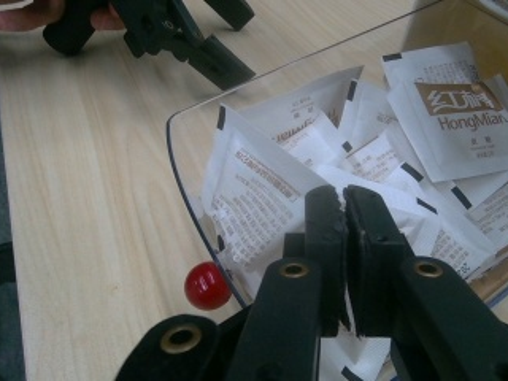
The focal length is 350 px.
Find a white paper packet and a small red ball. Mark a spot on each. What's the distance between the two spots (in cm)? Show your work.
White paper packet: pixel (470, 135), depth ≈ 14.7 cm
Small red ball: pixel (205, 288), depth ≈ 11.7 cm
Offset across the image ≈ 11.9 cm
Depth offset = 14.7 - 11.7 = 3.0 cm
Straight-line distance = √(offset across the image² + depth offset²) = √(11.9² + 3.0²) = 12.3 cm
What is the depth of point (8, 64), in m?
0.235
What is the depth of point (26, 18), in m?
0.210
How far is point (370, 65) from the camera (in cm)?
17.1
